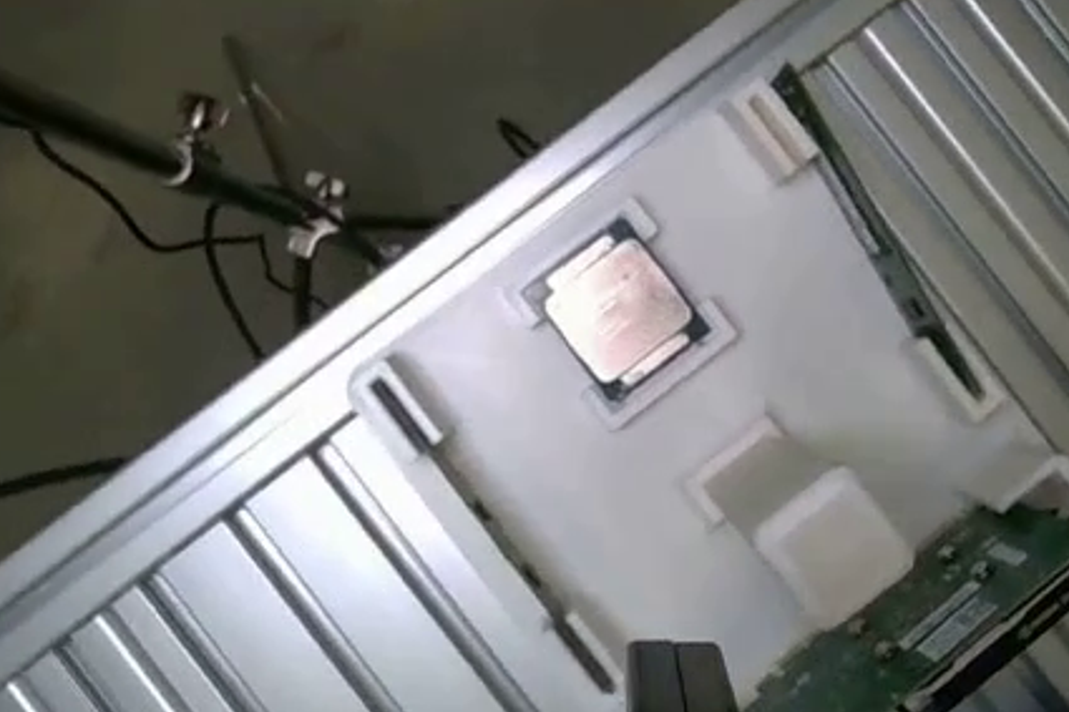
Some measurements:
distance from the ram seen at x=484, y=532 to the processor chip seen at x=620, y=313 is roughly 3.5 inches
The distance from the camera to the processor chip seen at x=620, y=313 is 13.8 inches.
The depth of the white tray seen at x=786, y=318 is 14.4 inches.
